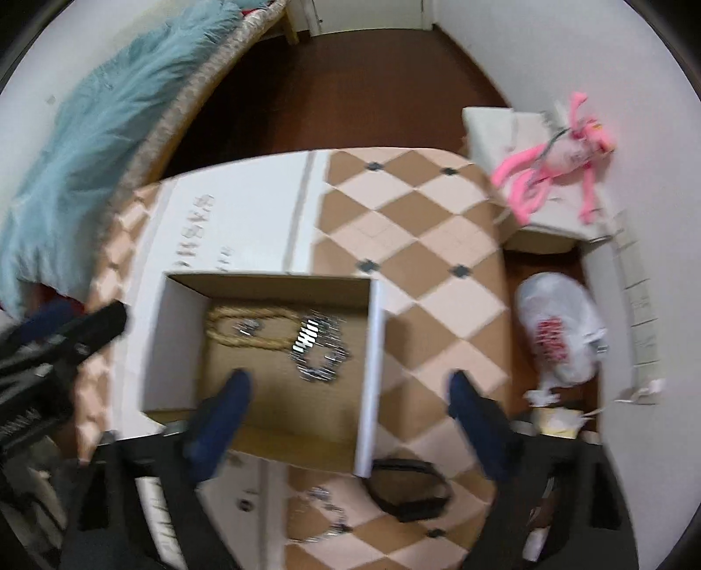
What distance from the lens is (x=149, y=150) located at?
1.392 feet

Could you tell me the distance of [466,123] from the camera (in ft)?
2.035

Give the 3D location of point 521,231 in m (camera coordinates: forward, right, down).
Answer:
(0.520, 0.400, -0.155)

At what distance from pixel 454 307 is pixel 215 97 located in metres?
1.812

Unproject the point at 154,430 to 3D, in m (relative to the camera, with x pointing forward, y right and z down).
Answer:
(0.221, -0.220, 0.150)

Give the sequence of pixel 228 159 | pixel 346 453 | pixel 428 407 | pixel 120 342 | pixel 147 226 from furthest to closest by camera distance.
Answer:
pixel 228 159, pixel 147 226, pixel 120 342, pixel 428 407, pixel 346 453

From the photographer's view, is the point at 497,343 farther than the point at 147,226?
No

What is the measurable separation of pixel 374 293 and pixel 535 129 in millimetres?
817

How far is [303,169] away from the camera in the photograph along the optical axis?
11.30 inches

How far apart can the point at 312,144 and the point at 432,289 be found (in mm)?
915

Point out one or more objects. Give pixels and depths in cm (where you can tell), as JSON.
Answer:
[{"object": "small ring", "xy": [244, 503]}, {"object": "tan beaded bracelet", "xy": [253, 342]}, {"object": "white plastic bag", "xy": [560, 329], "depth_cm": 43.6}, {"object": "open cardboard box", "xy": [373, 350], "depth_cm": 14.9}, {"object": "silver chain bracelet", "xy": [317, 350]}, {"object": "black bracelet", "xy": [409, 489]}]

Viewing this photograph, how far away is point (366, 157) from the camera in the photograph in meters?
0.279

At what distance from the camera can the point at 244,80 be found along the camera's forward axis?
1.186 metres

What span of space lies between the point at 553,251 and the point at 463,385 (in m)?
0.706

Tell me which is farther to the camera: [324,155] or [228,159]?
[228,159]

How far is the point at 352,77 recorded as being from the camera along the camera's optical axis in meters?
1.040

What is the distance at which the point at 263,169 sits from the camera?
0.297m

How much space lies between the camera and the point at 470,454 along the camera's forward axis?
18.2 cm
